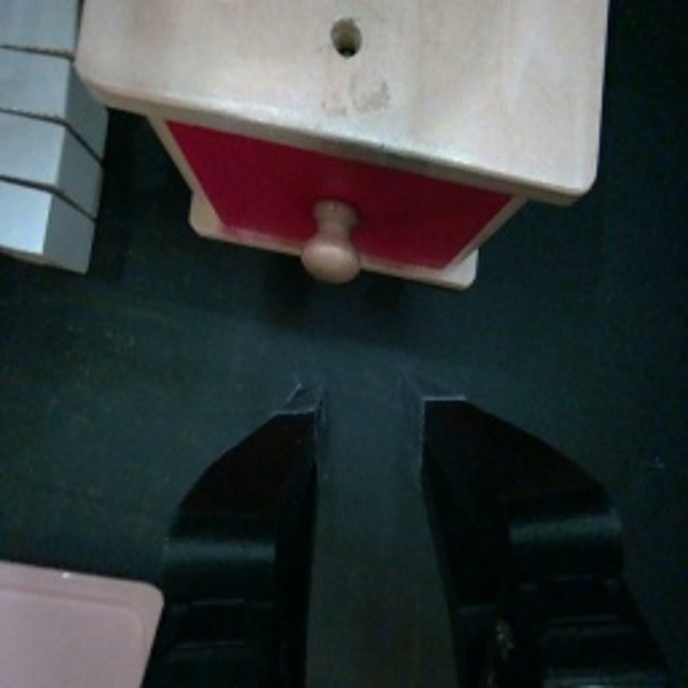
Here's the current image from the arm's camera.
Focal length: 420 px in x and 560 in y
Comparing the round wooden knob located at <331, 251> and the surface at <498, 622>, the more distant object is the round wooden knob located at <331, 251>.
The direct distance between the round wooden knob located at <331, 251> and the surface at <466, 149> works out to 5.9cm.
The z-distance from the camera to the drawer located at <337, 194> is 15.6cm.
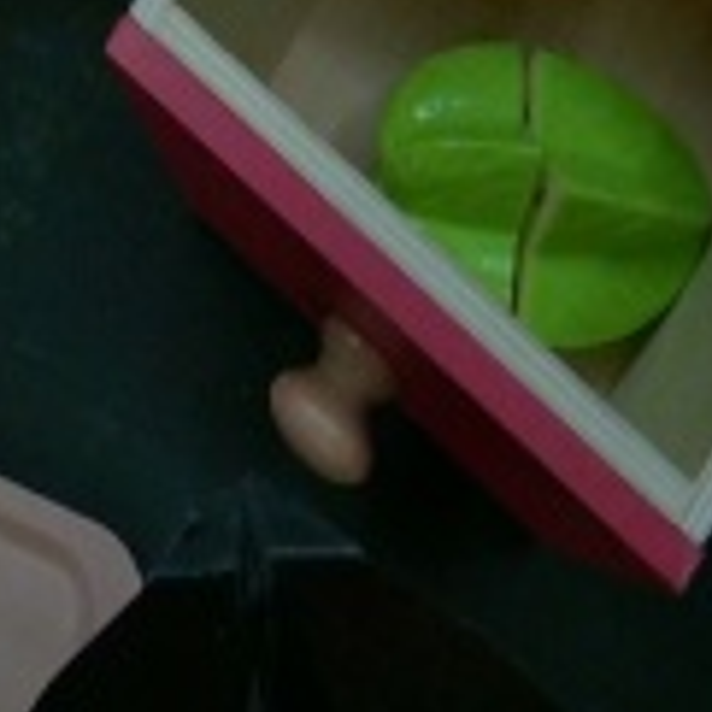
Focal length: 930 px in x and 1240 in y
Comparing the surface at <314, 197> and the small wooden knob located at <332, 408>, the more distant object is the small wooden knob located at <332, 408>.
The direct distance between the surface at <314, 197> and the small wooden knob located at <332, 408> works out to 5.5cm.
The z-distance from the camera to the surface at <456, 350> is 15.5cm.
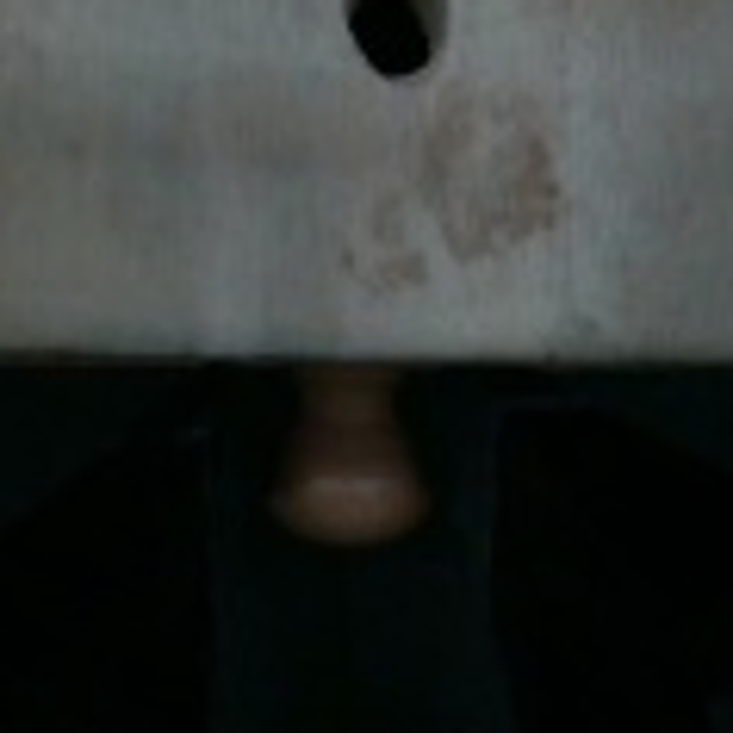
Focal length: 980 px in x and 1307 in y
Comparing the knob located at <326, 456> and the surface at <71, 468>, the more distant object is the surface at <71, 468>.
The direct distance between the surface at <605, 195> and the surface at <481, 698> works out to 12.3cm.
The z-distance from the camera to the surface at <661, 177> is 8.8cm.
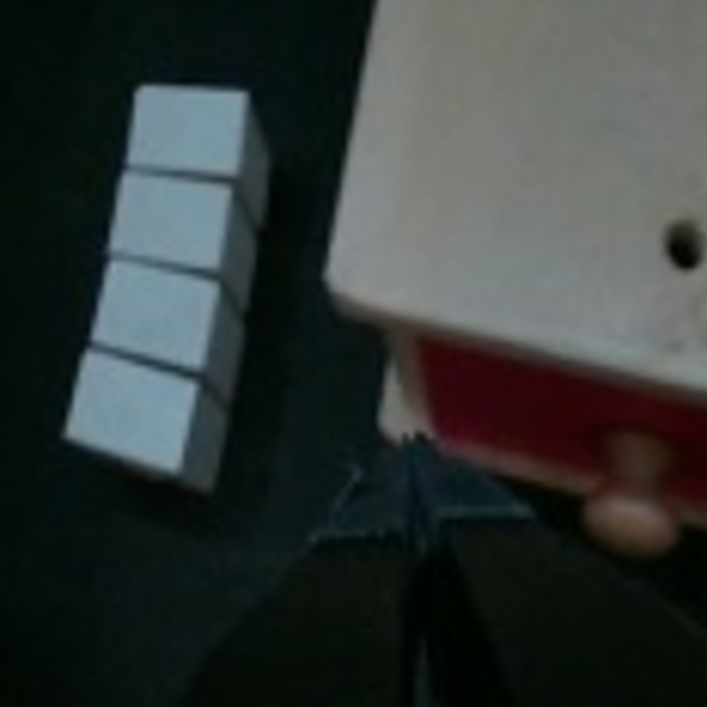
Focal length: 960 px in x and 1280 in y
Comparing the surface at <350, 210> and the surface at <191, 551>, the more distant object is the surface at <191, 551>.
The direct distance between the surface at <575, 636> and the surface at <39, 368> works out to 27.7cm.
The z-distance from the camera to the surface at <39, 368> is 33.4cm.
